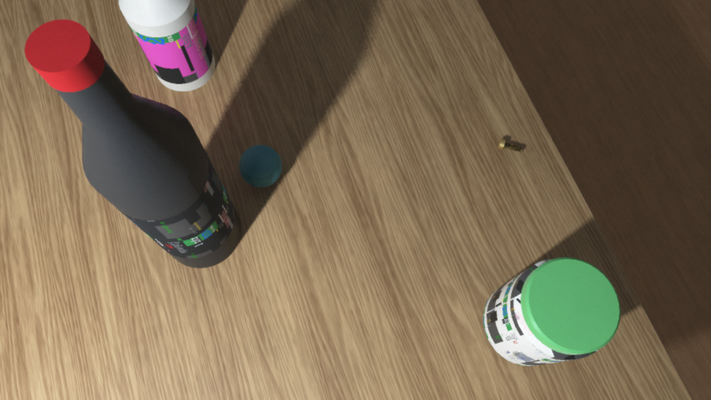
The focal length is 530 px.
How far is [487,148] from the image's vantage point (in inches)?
22.79

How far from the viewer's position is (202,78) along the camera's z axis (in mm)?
582

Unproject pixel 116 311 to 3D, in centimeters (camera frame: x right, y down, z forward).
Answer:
(-22.6, 10.5, 50.4)

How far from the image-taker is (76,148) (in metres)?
0.559

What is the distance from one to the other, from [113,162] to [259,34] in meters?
0.344

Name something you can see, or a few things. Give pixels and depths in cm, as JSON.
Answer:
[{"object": "bottle", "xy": [138, 150], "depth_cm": 32.0}, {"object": "jar", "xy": [552, 313], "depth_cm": 40.1}, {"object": "ball", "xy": [260, 166], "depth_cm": 51.7}, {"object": "bolt", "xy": [508, 146], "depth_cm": 57.1}]

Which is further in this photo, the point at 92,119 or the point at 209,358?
the point at 209,358

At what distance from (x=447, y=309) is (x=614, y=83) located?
1175 millimetres

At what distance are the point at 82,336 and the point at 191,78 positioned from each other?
278 mm

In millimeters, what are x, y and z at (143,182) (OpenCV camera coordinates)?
(-133, -11, 335)

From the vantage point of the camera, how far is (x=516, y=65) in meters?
1.439

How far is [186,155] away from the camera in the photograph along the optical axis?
13.82 inches

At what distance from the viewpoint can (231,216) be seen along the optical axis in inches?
19.01

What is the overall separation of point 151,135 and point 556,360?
0.345 metres

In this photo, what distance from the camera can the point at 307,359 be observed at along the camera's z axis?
49.6 cm

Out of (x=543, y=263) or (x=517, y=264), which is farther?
(x=517, y=264)

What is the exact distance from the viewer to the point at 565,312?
0.402 m

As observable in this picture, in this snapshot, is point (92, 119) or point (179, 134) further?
point (179, 134)
